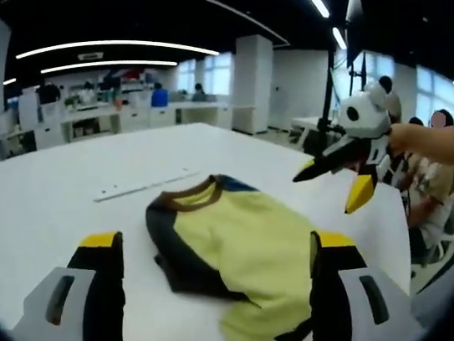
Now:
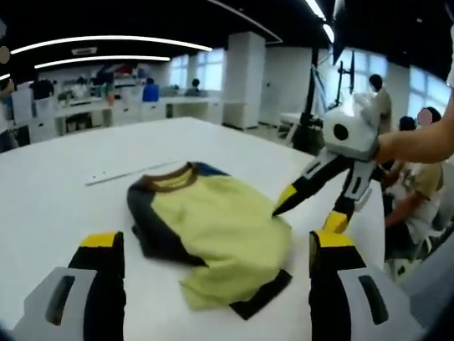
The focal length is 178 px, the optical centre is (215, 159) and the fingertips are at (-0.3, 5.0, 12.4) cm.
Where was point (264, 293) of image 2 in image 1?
[307, 323]
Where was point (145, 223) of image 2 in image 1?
[169, 249]
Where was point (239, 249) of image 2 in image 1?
[278, 277]
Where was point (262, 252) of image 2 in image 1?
[303, 279]
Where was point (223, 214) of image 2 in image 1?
[255, 236]
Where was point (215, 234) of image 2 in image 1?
[249, 260]
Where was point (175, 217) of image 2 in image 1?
[202, 241]
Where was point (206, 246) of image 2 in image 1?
[241, 275]
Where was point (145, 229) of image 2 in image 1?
[169, 257]
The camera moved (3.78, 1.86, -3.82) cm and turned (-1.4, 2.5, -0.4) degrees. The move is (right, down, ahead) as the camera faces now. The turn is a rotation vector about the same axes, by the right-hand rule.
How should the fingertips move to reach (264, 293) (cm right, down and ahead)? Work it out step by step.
In image 1: (307, 323)
Lens distortion: too large to triangulate
Depth by eye: about 16.2 cm
Right of the camera: about 5.9 cm
Down from the camera: about 16.1 cm
Offset = (right, down, depth) - fingertips = (5.9, 16.1, 16.2) - (-0.3, 5.0, 12.4) = (6.2, 11.1, 3.8) cm
Is that point where the fingertips would close? no
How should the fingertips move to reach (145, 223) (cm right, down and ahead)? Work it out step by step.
In image 1: (169, 249)
Lens distortion: too large to triangulate
Depth by eye: about 22.8 cm
Right of the camera: about -9.9 cm
Down from the camera: about 9.1 cm
Offset = (right, down, depth) - fingertips = (-9.9, 9.1, 22.8) - (-0.3, 5.0, 12.4) = (-9.6, 4.1, 10.4) cm
Is that point where the fingertips would close? no
